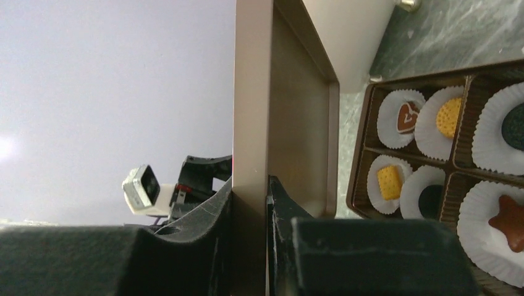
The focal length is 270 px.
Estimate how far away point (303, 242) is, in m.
0.03
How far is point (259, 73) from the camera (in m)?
0.11
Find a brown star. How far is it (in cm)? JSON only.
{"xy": [508, 220], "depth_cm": 24.7}
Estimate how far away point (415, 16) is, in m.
0.41
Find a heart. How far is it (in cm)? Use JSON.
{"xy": [408, 112], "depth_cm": 38.0}
